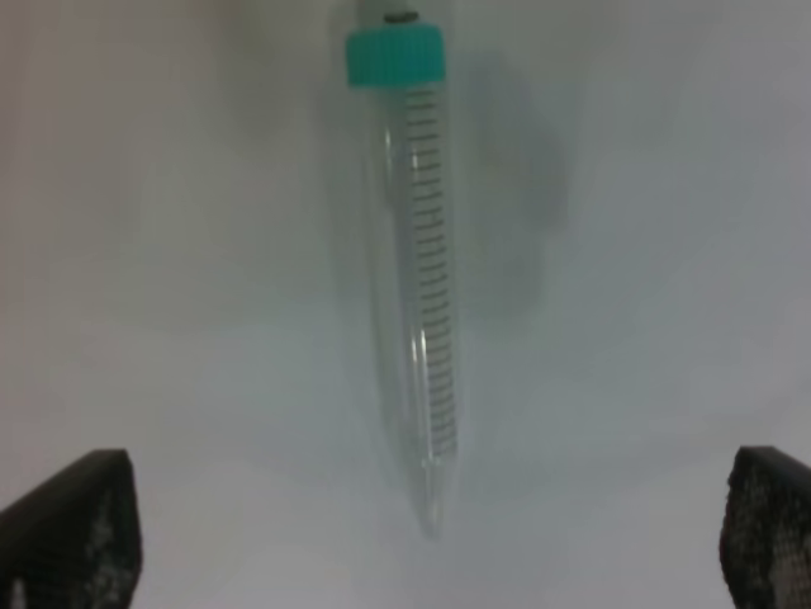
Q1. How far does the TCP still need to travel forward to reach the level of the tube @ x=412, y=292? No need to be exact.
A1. 0.08 m.

